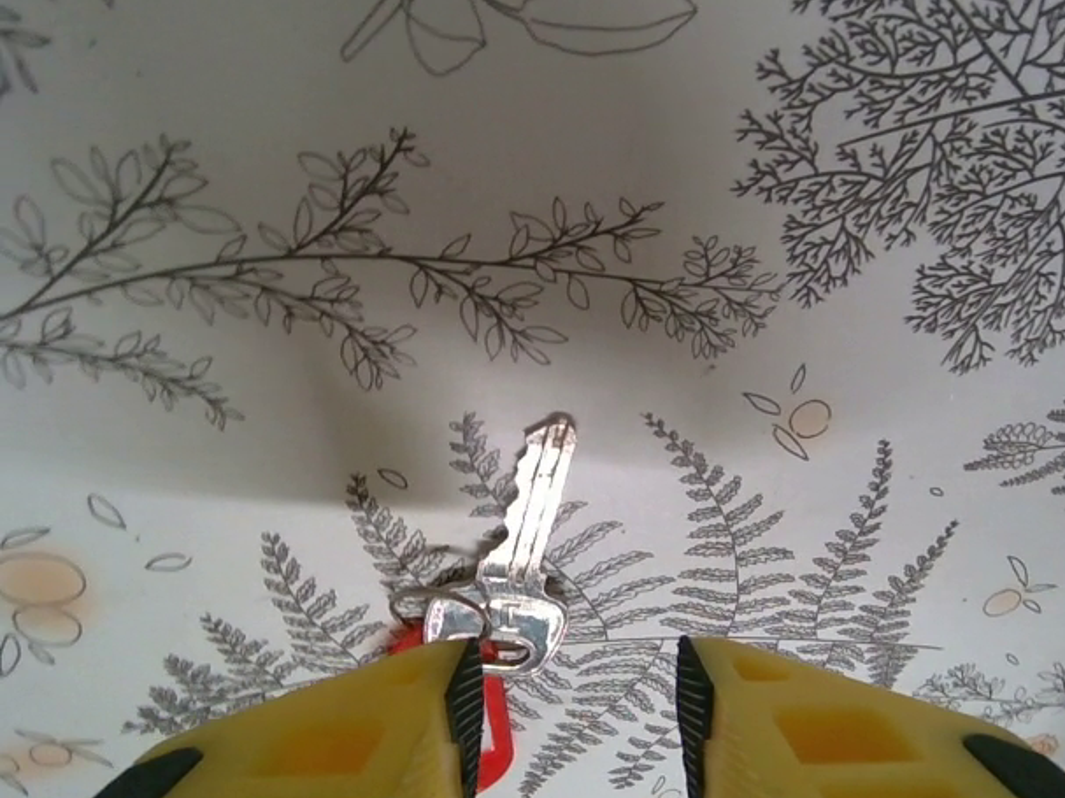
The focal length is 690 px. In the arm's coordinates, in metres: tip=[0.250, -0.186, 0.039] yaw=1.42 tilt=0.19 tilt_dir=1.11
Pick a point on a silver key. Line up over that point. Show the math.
Silver key: pixel (509, 588)
Spot straight below the gripper: (551, 547)
Gap right in the picture ≈ -0.007 m
Gap up in the picture ≈ -0.007 m
Picture right, in the arm's axes = (cos(yaw), sin(yaw)) = (cos(1.42), sin(1.42)) = (0.150, 0.989)
Picture up, in the arm's axes = (-sin(yaw), cos(yaw)) = (-0.989, 0.150)
Move = gap right · picture right + gap up · picture up = -0.007 · (0.150, 0.989) + (-0.007) · (-0.989, 0.150) = (0.006, -0.008) m
Target = tip + move = (0.250, -0.186) + (0.006, -0.008) = (0.256, -0.194) m
Length of the move = √(0.006² + (-0.008)²) = 0.010 m
Lined up before the move (within 0.02 m)? 0.010 < 0.02, so yes
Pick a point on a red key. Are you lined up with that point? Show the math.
Red key: pixel (497, 760)
Spot straight below the gripper: (551, 547)
Gap right in the picture ≈ -0.013 m
Gap up in the picture ≈ -0.056 m
Picture right, in the arm's axes = (cos(yaw), sin(yaw)) = (cos(1.42), sin(1.42)) = (0.150, 0.989)
Picture up, in the arm's axes = (-sin(yaw), cos(yaw)) = (-0.989, 0.150)
Move = gap right · picture right + gap up · picture up = -0.013 · (0.150, 0.989) + (-0.056) · (-0.989, 0.150) = (0.053, -0.021) m
Target = tip + move = (0.250, -0.186) + (0.053, -0.021) = (0.303, -0.207) m
Length of the move = √(0.053² + (-0.021)²) = 0.057 m
Lined up (within 0.02 m)? 0.057 ≥ 0.02, so no
